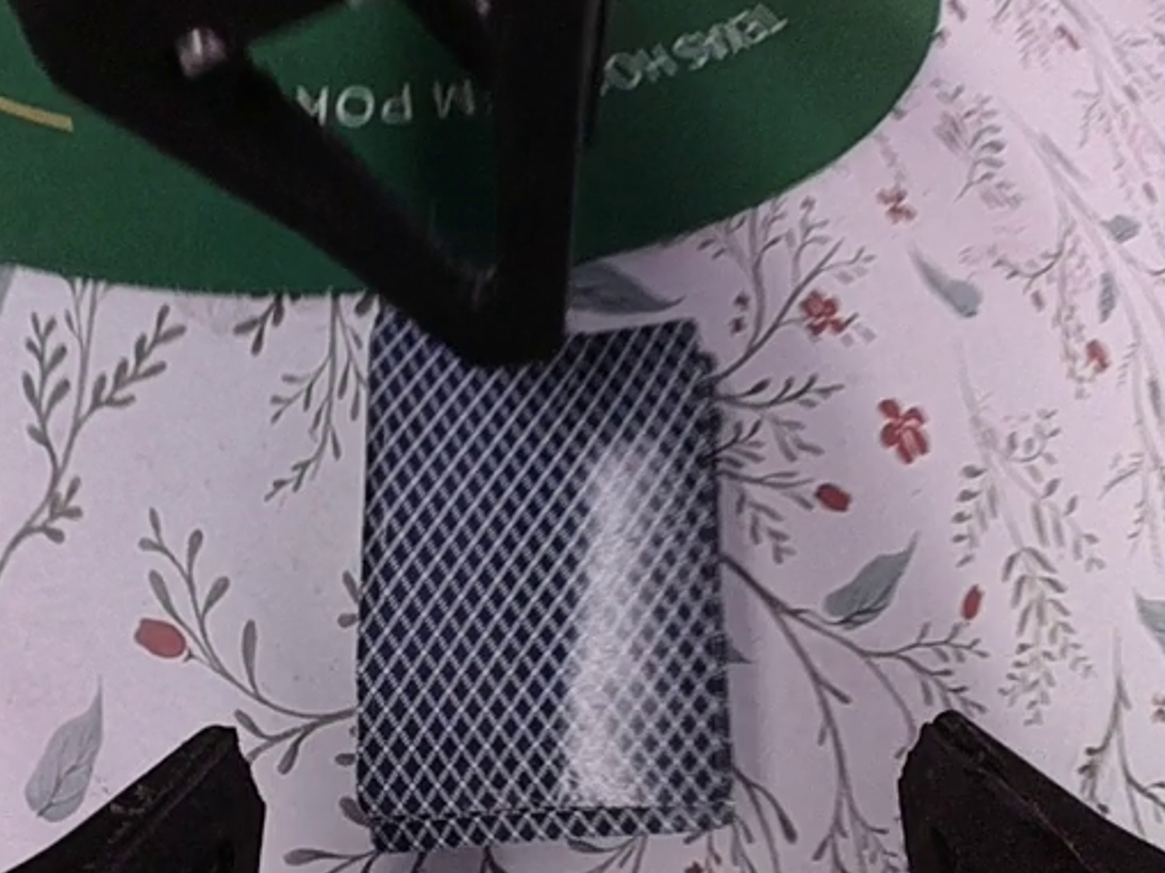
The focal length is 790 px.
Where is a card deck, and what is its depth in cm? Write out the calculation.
Position in the image: (534, 575)
Endpoints: (362, 582), (718, 575)
Span in pixels = √((718 - 362)² + (582 - 575)²) = 356 px
Actual span ≈ 5.8 cm
Depth = focal length · actual span / span in pixels = 790 · 5.8 / 356 = 12.9 cm
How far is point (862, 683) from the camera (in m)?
0.160
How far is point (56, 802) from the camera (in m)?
0.113
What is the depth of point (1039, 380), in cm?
20.3
